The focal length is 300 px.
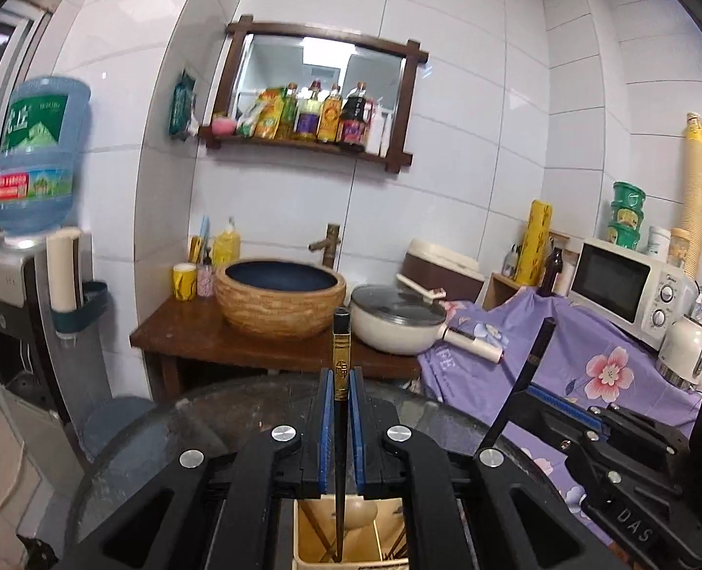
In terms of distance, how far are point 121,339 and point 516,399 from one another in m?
0.95

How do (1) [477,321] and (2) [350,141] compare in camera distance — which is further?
(2) [350,141]

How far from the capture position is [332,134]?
0.92 meters

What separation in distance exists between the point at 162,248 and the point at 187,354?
0.37 meters

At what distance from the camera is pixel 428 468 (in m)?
0.06

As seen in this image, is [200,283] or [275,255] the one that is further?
[275,255]

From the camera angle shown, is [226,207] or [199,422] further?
[226,207]

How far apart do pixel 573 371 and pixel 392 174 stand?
0.93m

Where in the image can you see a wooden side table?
[196,337]

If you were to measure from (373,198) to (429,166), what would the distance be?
26.4 centimetres

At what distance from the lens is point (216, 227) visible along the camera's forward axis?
103.0 centimetres

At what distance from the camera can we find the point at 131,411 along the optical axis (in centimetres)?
65.5

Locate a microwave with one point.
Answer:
(630, 288)

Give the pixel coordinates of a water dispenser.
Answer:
(17, 312)

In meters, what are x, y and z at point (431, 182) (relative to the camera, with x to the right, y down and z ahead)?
(0.319, -0.407, 1.107)

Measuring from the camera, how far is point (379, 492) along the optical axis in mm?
62

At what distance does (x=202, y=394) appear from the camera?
20.03 inches

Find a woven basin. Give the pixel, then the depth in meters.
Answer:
(280, 297), 0.696 meters

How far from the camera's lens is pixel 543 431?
0.10 meters

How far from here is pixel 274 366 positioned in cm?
70.0

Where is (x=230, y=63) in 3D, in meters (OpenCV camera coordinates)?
(-0.438, -0.836, 0.819)
